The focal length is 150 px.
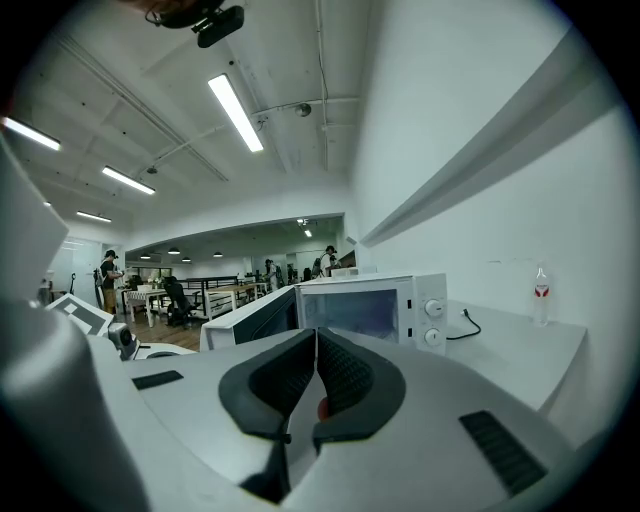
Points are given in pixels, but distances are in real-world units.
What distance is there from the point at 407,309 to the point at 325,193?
292.5 cm

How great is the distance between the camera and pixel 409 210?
1194 millimetres

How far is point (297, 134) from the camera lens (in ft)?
6.89

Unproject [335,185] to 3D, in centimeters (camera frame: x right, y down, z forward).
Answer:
(34.5, -138.9, 293.9)

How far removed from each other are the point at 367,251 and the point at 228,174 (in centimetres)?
346.5

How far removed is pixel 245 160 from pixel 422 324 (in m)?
3.57

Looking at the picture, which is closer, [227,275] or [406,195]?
[406,195]

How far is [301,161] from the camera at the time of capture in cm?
281.7

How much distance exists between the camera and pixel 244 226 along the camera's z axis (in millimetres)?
3071

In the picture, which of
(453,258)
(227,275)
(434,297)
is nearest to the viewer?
(434,297)

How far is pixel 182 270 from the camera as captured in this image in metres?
4.51

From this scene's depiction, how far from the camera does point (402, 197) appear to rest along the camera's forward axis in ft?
3.41

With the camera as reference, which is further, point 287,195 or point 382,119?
point 287,195

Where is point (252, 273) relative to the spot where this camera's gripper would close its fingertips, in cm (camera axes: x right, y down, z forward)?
(-211.3, 60.0, 449.7)

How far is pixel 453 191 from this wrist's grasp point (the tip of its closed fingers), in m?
1.07

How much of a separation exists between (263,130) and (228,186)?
1797 mm

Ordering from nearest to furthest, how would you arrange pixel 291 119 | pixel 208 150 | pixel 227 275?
pixel 291 119 → pixel 208 150 → pixel 227 275

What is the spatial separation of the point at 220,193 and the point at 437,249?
4120 mm

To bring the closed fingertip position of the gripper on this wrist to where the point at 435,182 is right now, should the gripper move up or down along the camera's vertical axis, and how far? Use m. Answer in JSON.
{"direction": "up", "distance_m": 0.474}

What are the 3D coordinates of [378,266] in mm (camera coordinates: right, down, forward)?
(934, 208, 2265)

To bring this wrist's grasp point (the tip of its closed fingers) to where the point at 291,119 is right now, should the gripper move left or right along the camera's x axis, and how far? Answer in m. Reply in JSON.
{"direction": "left", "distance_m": 0.391}

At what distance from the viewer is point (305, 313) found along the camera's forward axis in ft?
1.50

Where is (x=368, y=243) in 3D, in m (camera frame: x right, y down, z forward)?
(0.904, -0.176, 2.663)

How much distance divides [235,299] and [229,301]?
1332mm

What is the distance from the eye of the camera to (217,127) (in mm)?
1443

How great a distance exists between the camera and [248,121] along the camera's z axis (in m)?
1.34

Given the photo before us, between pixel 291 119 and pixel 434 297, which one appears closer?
pixel 434 297
